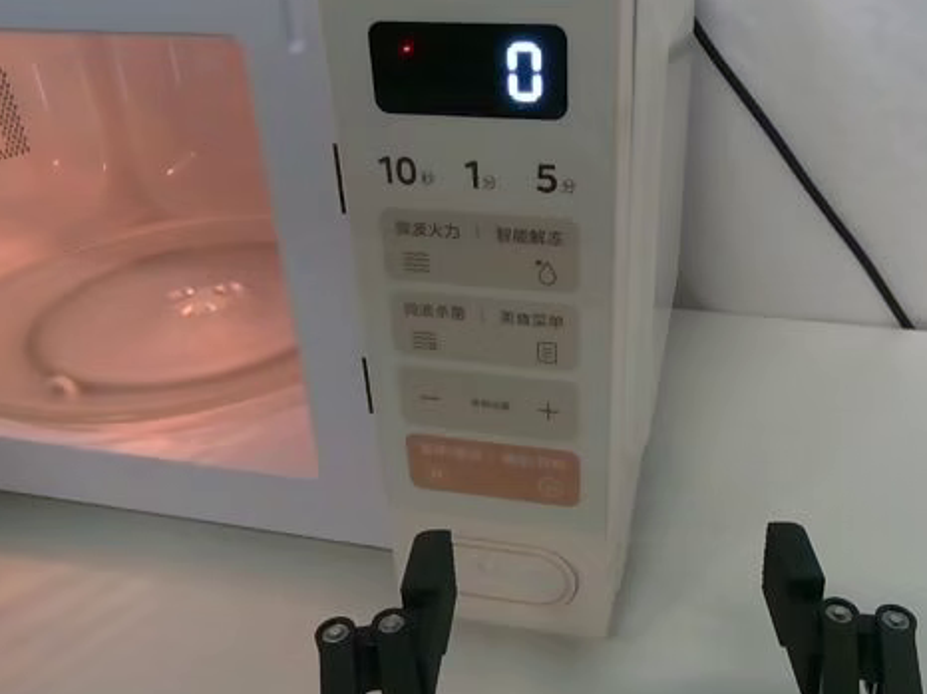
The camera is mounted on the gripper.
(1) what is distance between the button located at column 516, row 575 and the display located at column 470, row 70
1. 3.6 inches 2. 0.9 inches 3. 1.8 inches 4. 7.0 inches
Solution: 4
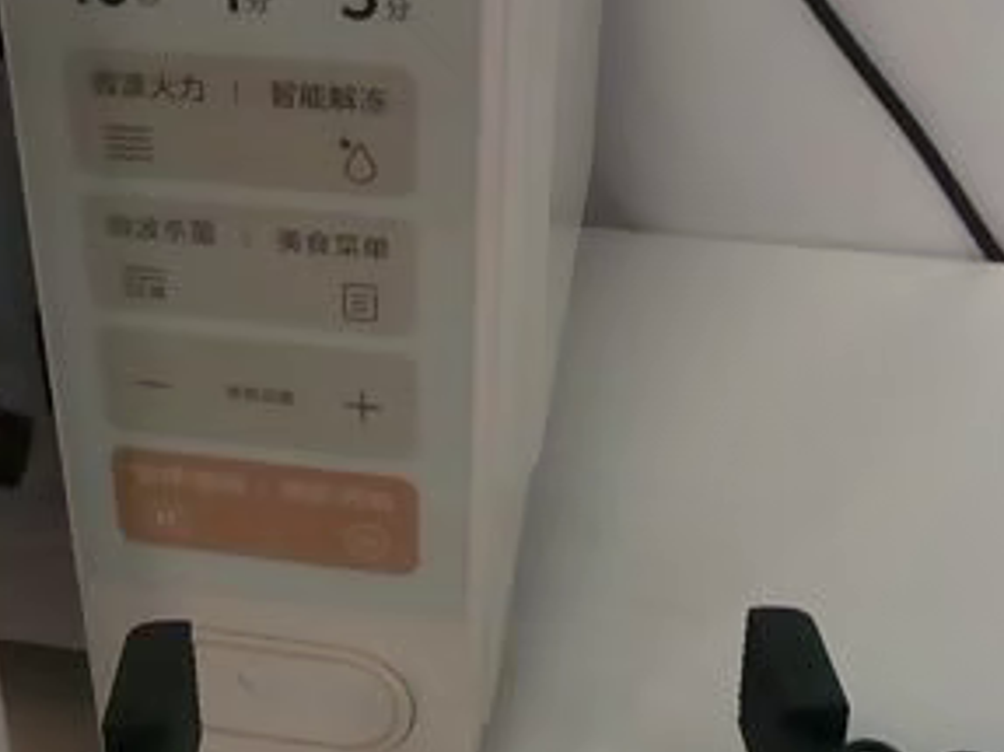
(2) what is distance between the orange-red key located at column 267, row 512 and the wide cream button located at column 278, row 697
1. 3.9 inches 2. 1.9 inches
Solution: 2
